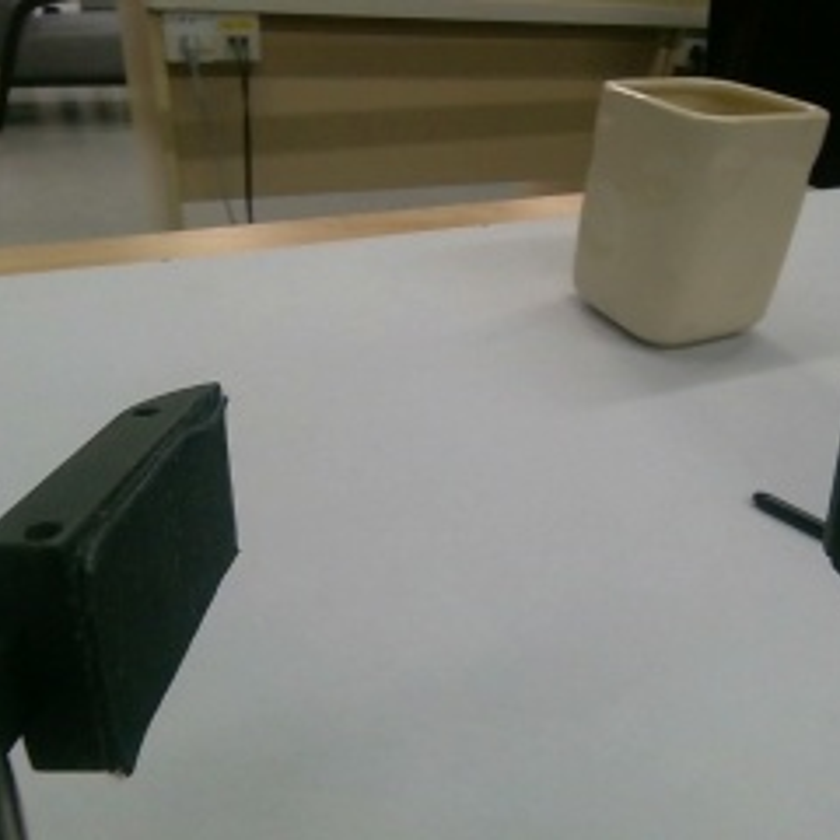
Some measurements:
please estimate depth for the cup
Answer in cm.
30.6
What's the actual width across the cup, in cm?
9.7
